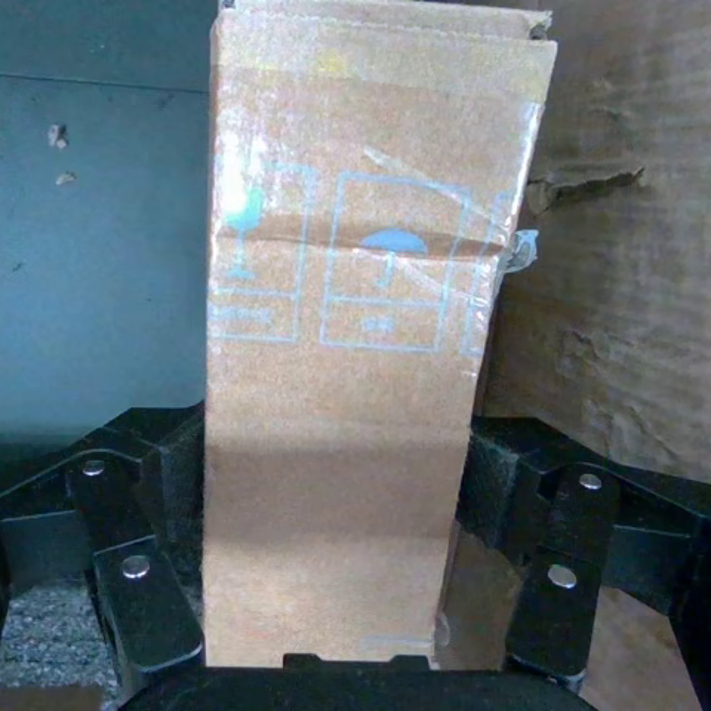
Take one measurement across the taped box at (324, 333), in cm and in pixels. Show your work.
Actual size ≈ 5.3 cm
Edges: (206, 331), (488, 336)
Apparent size = √((488 - 206)² + (336 - 331)²) = 282 px
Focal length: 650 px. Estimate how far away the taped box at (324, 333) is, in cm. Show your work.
Depth = focal length · actual size / apparent size = 650 · 5.3 / 282 = 12.2 cm
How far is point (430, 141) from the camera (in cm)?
11.0
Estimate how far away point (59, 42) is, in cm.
25.2
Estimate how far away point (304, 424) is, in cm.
12.6
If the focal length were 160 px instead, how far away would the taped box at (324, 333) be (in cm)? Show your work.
Depth = focal length · actual size / apparent size = 160 · 5.3 / 282 = 3.0 cm
